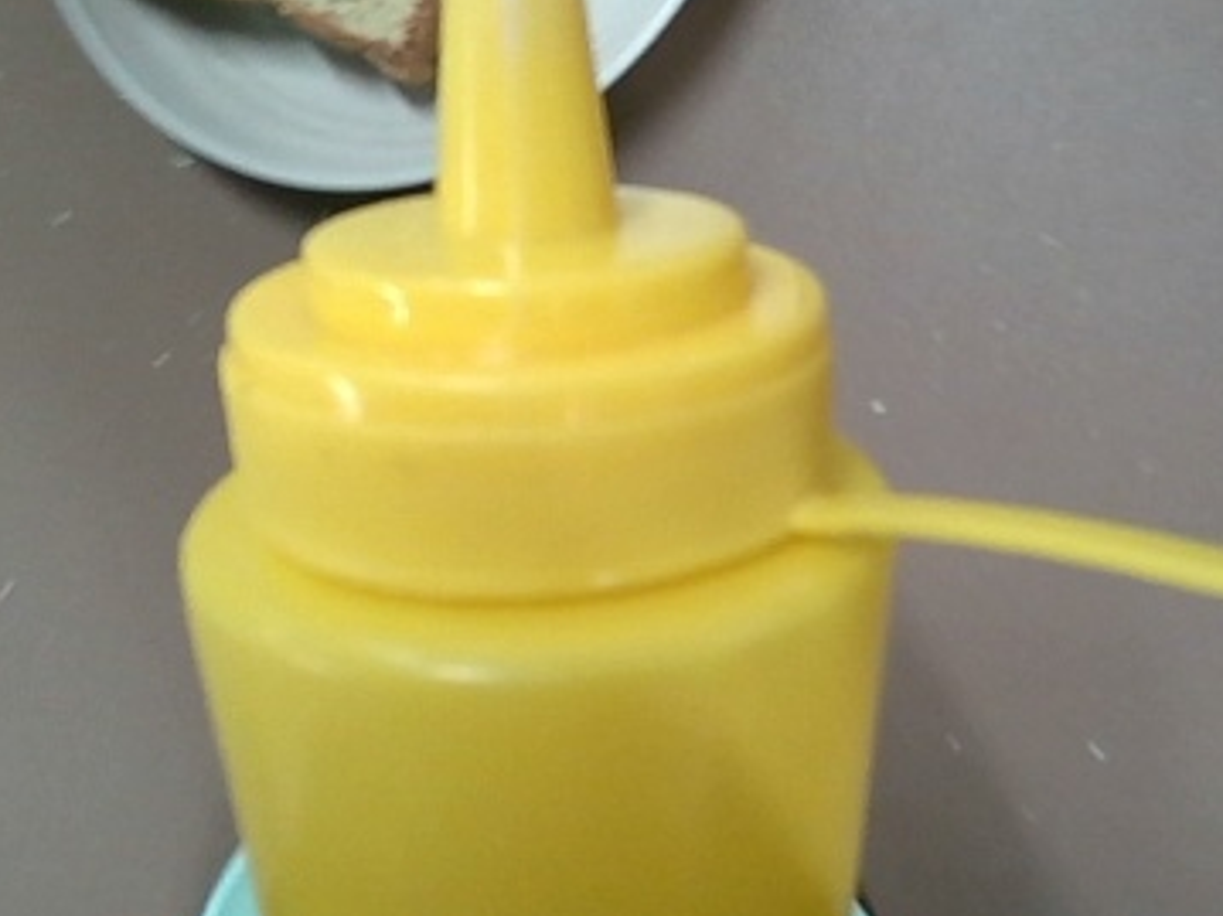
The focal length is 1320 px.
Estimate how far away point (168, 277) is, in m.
0.363
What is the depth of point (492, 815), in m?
0.078
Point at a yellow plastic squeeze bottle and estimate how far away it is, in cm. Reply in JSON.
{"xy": [539, 682], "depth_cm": 7.4}
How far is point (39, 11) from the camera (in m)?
0.371
